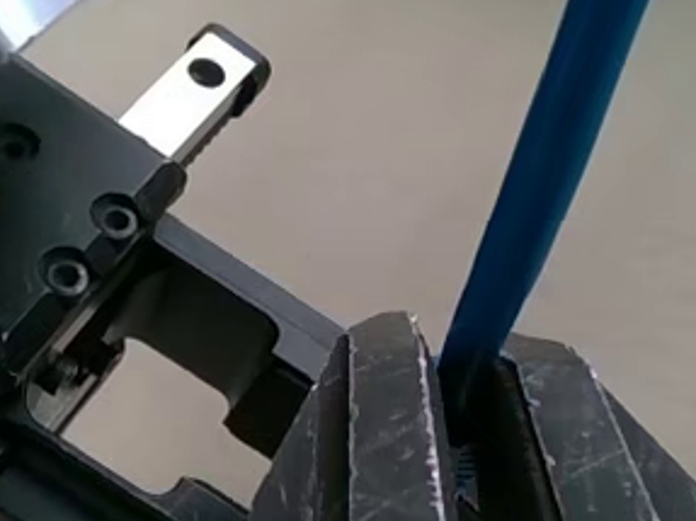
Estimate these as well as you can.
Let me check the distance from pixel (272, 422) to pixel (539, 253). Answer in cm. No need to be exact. 6
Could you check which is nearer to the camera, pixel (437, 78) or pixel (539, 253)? pixel (539, 253)
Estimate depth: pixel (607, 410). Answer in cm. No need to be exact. 8
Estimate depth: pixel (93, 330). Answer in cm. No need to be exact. 12
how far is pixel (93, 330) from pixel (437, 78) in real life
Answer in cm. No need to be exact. 11
